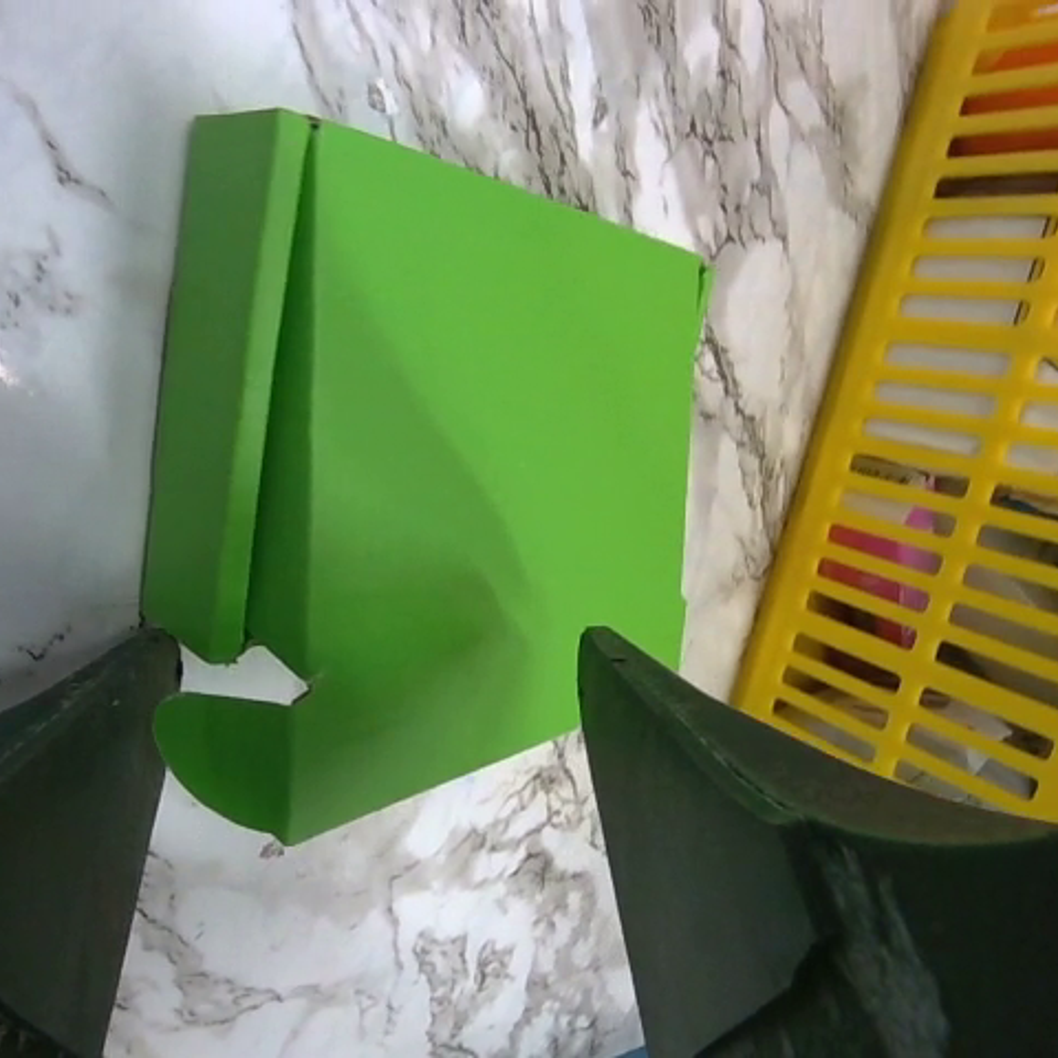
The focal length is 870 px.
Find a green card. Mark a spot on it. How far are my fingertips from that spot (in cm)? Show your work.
Where the fingertips would meet: at (373, 648), depth: about 14.9 cm
Green card: at (419, 351), depth: about 13.7 cm
Ahead = object depth - fingertip depth = 13.7 - 14.9 = -1.2 cm
Right of the fingertips: about 0.8 cm
Down from the fingertips: about -4.8 cm
Straight-line distance = sqrt(ahead^2 + right^2 + down^2) = sqrt((-1.2)^2 + 0.8^2 + (-4.8)^2) = 5.0 cm
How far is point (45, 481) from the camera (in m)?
0.132
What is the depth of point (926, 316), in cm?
31.6
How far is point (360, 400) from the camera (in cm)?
12.9
